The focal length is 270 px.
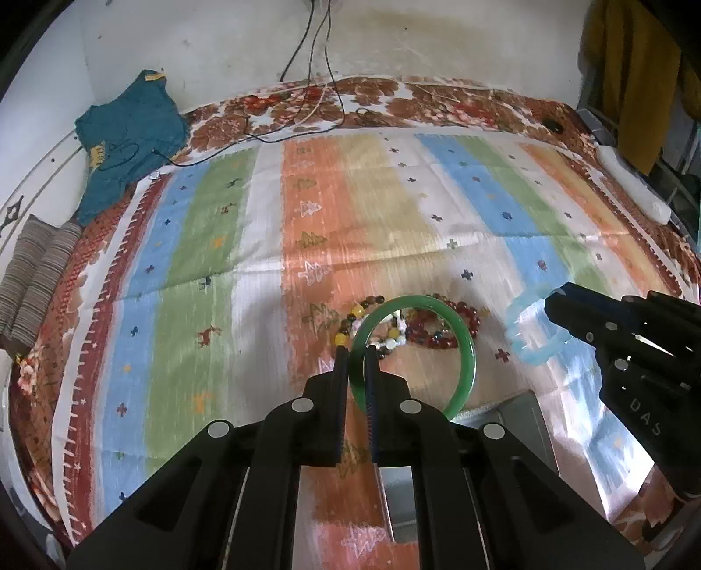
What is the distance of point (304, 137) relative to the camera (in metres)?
0.565

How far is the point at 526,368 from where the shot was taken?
0.828ft

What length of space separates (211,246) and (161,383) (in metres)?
0.215

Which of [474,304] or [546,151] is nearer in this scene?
[474,304]

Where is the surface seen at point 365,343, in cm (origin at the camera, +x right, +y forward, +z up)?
(0.5, 12.7, -2.6)

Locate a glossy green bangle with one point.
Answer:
[455, 338]

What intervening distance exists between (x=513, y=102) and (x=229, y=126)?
1035mm

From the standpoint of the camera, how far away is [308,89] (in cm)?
71.5

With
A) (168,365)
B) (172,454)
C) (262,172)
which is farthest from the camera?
(262,172)

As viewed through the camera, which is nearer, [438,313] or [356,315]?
[438,313]

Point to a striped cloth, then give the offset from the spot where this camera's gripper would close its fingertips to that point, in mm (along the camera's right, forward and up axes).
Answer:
(306,210), offset (-77, 279, 160)

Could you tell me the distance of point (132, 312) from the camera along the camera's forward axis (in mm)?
298

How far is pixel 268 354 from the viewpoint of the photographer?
0.887ft

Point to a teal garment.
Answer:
(127, 136)

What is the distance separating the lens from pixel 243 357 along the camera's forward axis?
0.268 meters

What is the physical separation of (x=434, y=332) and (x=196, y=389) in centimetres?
27.3

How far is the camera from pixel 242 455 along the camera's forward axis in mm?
62

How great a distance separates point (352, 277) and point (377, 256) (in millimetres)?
46

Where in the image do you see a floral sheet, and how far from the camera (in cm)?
[394, 96], 69.9 cm

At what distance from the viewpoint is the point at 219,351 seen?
0.271m

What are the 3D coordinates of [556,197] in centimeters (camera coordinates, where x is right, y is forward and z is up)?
(45.9, 46.4, 20.9)
